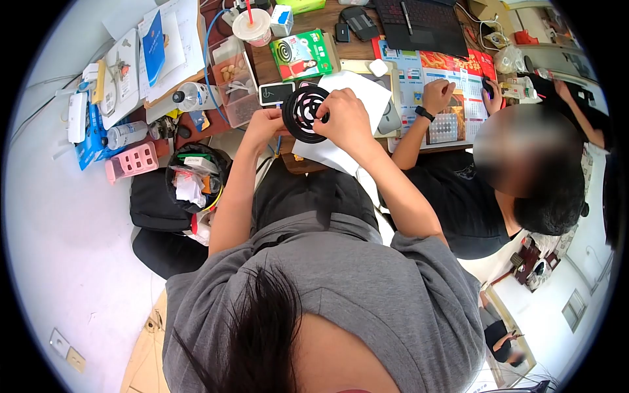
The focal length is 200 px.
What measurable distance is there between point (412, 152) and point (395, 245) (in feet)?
1.13

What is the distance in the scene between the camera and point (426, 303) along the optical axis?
18.6 centimetres

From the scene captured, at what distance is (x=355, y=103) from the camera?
275mm

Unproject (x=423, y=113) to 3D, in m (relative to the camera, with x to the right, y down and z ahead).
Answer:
(0.334, -0.266, 0.484)

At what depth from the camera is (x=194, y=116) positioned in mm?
566

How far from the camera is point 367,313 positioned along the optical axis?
0.604 ft

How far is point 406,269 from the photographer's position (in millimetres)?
219

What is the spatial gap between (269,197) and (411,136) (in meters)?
0.45

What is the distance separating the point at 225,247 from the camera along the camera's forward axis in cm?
34.3

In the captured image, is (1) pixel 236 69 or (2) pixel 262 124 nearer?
(2) pixel 262 124

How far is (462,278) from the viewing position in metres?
0.22

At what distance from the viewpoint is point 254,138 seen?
0.34m

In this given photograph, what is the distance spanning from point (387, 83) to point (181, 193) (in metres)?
0.81

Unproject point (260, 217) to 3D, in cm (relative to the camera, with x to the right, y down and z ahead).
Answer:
(-11.9, 3.5, 45.7)

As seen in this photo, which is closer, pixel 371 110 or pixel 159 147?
pixel 371 110

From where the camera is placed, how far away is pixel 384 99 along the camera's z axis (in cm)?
50.4

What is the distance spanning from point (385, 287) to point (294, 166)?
48.6cm

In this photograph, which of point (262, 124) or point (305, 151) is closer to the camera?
point (262, 124)

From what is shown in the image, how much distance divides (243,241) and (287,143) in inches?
13.09

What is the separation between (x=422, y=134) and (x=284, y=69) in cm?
44.2

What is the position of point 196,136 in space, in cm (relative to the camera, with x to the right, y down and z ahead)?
(-41.6, -23.6, 61.1)

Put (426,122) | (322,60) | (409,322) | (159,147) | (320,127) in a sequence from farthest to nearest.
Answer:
(159,147), (426,122), (322,60), (320,127), (409,322)

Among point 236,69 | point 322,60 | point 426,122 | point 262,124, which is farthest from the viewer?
point 236,69
